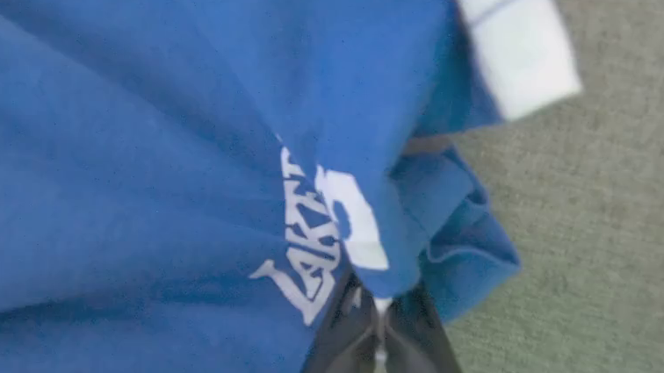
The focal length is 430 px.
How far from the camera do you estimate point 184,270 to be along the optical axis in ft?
0.357

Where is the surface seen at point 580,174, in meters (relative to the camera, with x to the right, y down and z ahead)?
(0.058, -0.003, 0.096)

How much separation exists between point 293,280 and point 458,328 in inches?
1.65

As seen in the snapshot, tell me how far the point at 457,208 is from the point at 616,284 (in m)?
0.043

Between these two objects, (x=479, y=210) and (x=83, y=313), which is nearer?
(x=479, y=210)

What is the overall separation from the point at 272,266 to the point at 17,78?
78 millimetres

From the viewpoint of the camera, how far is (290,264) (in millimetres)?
108

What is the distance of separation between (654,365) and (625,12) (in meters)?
0.084

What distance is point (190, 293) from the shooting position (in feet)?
0.371

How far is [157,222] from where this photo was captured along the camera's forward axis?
10.8cm

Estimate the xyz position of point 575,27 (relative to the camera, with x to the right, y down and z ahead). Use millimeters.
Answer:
(57, -37, 97)

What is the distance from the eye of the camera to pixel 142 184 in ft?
0.366

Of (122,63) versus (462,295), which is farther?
(122,63)

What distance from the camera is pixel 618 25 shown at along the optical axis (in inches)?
3.73

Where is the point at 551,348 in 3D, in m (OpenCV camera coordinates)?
(0.052, 0.039, 0.097)

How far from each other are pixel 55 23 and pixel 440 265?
116mm

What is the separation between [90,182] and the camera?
0.111 m

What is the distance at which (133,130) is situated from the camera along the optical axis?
112 millimetres

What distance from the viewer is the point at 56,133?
11.3cm

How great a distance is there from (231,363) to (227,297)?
1.7 centimetres
